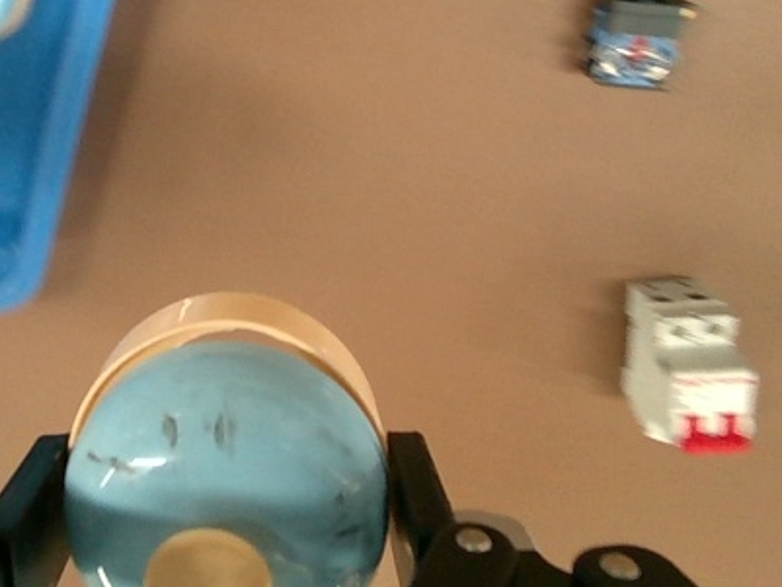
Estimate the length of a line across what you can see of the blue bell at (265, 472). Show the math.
Actual size ≈ 5.5 cm
Edge pixels: (67, 472), (387, 472)
Size in the image = 387 − 67 = 320 px
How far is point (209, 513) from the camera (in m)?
0.118
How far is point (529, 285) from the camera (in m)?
0.422
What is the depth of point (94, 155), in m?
0.419
